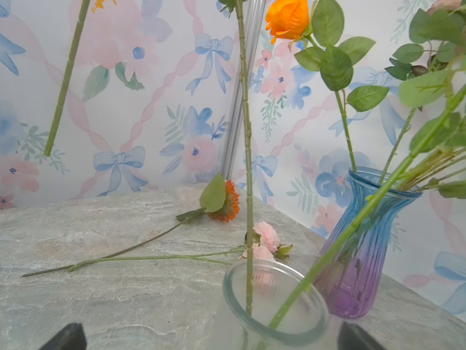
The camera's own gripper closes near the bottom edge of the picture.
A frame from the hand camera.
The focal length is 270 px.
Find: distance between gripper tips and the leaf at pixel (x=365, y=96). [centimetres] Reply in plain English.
39.3 centimetres.
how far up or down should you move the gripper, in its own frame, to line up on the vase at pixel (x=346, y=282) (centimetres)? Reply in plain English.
The up/down move of the end effector in its own frame that lines it up with the vase at pixel (x=346, y=282) is 24.5 centimetres down.
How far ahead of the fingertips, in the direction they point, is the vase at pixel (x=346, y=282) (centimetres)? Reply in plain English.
About 26.2 centimetres along the axis.
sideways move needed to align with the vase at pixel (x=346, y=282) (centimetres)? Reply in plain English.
Roughly 22.3 centimetres to the right for the vase at pixel (x=346, y=282).
